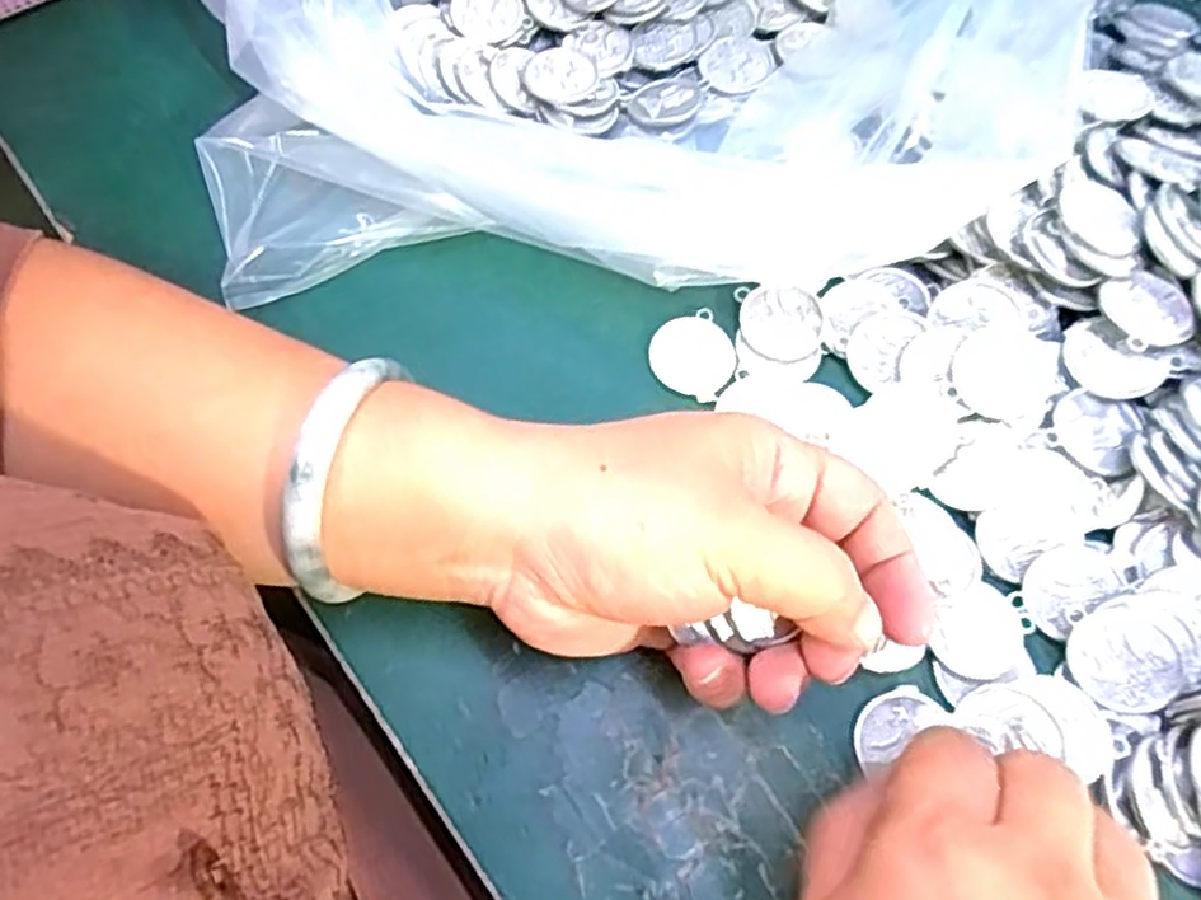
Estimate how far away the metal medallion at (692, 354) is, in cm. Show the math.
Edge pixels: (700, 314), (701, 404)
Physical span ~ 3.2 cm
Span in the image = sqrt((701 - 700)**2 + (404 - 314)**2) = 90 px
Focal length ~ 880 px
Distance = focal length * physical span / span in the image = 880 * 3.2 / 90 = 31.3 cm
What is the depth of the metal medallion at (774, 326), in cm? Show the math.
Edge pixels: (738, 323), (822, 323)
Physical span ~ 3.0 cm
Span in the image = 822 - 738 = 84 px
Distance = focal length * physical span / span in the image = 880 * 3.0 / 84 = 31.4 cm
